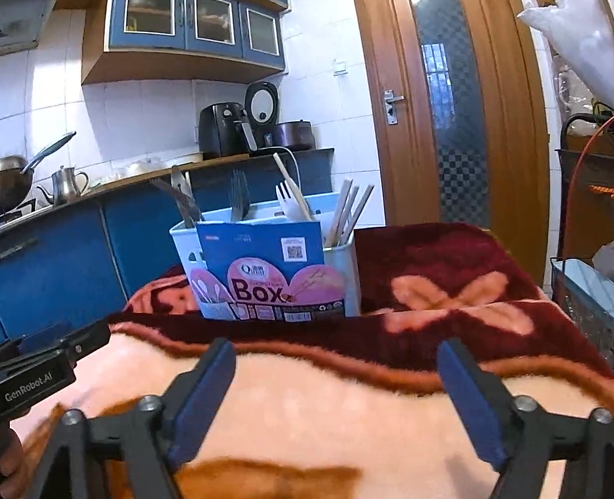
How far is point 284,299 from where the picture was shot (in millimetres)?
295

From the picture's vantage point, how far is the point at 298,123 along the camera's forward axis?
1.469 metres

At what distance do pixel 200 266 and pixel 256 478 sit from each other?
227 millimetres

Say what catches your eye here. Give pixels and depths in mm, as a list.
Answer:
- plush blanket (335,412): 176 mm
- plastic tub (593,293): 294 mm
- light blue utensil holder (186,243): 318 mm

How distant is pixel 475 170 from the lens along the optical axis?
4.118ft

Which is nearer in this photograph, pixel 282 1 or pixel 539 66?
pixel 539 66

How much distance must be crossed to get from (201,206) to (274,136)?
0.711m

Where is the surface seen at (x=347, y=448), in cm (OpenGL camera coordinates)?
(2.1, -11.4, -14.7)

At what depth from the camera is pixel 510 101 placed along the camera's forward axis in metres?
1.045

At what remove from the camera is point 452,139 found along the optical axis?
4.148 ft

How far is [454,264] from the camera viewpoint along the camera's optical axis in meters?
0.357

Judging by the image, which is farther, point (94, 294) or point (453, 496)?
point (94, 294)

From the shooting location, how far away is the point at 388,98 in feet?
4.404

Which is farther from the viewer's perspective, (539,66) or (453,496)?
(539,66)

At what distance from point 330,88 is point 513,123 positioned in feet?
3.185

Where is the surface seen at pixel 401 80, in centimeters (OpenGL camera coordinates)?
(44.2, 83.6, -128.3)

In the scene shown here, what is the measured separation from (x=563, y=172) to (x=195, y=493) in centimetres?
62.2

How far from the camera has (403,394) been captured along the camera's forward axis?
178 mm
